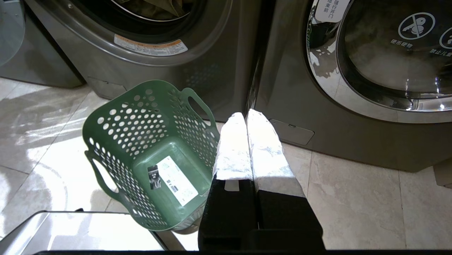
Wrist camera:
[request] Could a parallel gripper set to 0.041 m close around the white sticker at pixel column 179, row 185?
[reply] no
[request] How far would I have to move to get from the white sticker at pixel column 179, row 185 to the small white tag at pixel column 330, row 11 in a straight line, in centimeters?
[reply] I get 70.6 cm.
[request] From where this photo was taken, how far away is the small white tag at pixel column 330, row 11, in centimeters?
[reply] About 44.0 cm from the camera.
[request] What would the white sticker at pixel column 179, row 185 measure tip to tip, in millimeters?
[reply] Approximately 193 mm.
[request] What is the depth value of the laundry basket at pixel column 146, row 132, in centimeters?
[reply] Around 82.2 cm.
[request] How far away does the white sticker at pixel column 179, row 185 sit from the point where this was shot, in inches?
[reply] 33.1 in.
